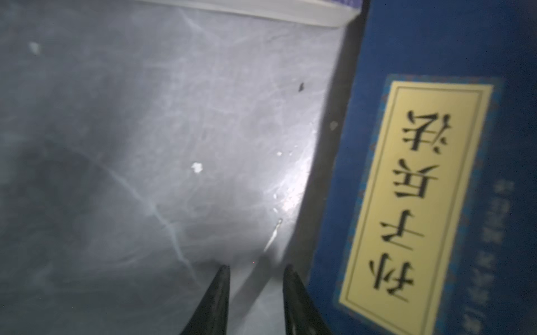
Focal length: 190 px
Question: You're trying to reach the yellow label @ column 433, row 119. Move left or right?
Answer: right

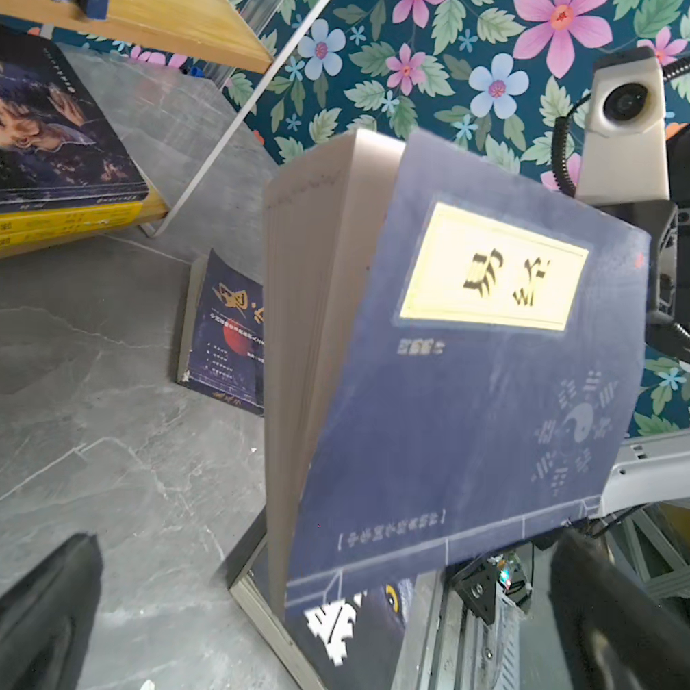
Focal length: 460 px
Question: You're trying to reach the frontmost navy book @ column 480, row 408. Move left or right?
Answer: right

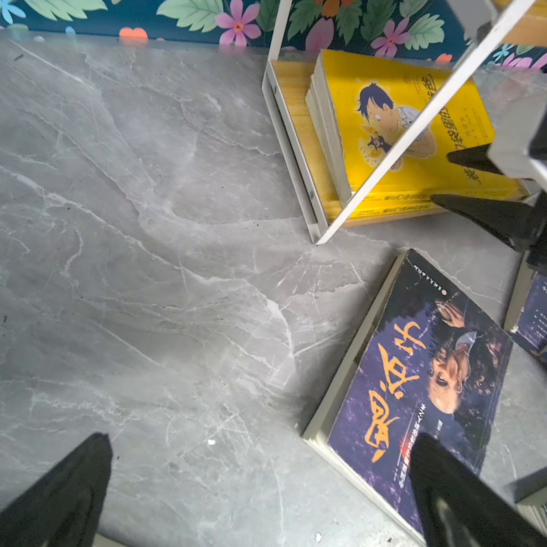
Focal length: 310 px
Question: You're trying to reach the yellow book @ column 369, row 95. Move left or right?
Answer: right

